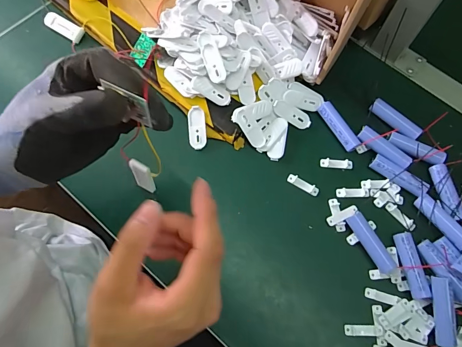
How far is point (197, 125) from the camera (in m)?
0.404
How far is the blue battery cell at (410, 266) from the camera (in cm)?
34.9
